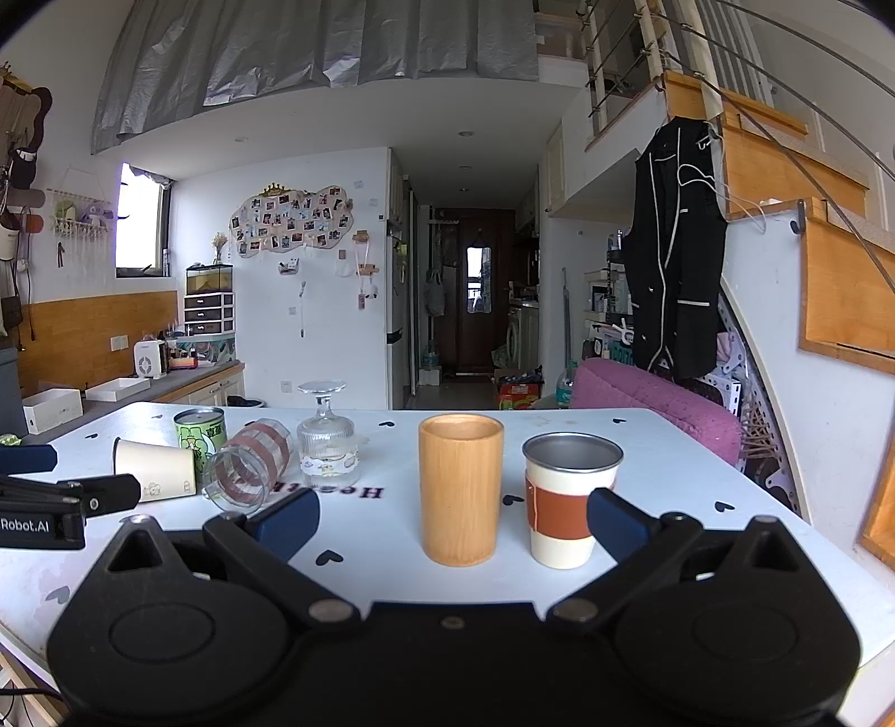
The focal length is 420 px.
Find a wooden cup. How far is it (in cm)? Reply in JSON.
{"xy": [461, 448], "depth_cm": 29.6}
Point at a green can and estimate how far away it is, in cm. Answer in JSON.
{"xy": [200, 428], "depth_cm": 43.1}
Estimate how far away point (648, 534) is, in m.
0.083
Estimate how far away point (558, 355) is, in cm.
251.3
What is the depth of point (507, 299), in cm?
448.0
